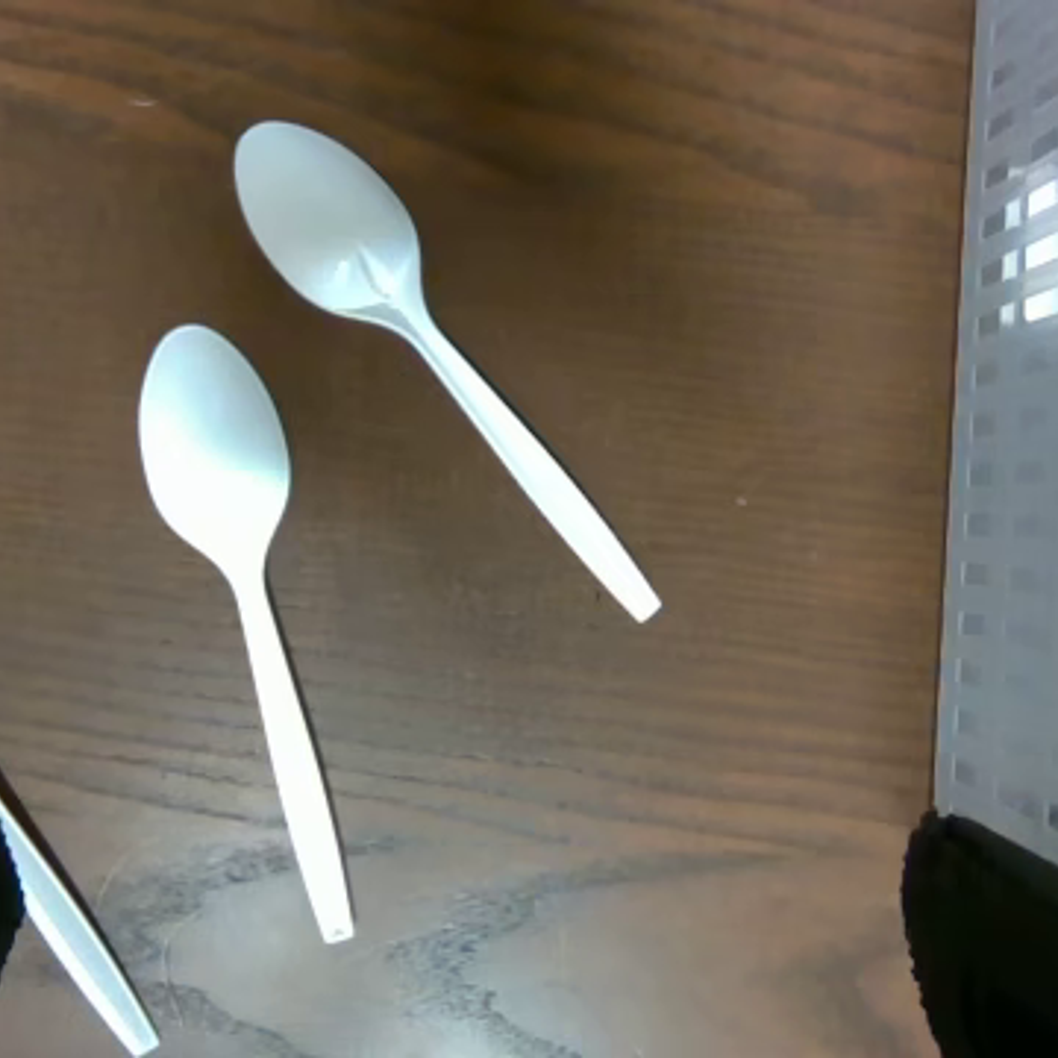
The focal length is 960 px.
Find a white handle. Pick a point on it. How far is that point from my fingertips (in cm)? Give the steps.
Where the fingertips would meet: at (438, 868), depth ~ 9.5 cm
White handle: at (280, 709), depth ~ 25.6 cm
Forward = object depth - fingertip depth = 25.6 - 9.5 = 16.1 cm
Right of the fingertips ~ -4.4 cm
Down from the fingertips ~ 1.4 cm
Distance = sqrt(forward**2 + right**2 + down**2) = sqrt(16.1**2 + (-4.4)**2 + 1.4**2) = 16.7 cm
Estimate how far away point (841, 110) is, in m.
0.266
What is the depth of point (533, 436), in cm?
26.0
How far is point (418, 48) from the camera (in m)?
0.255
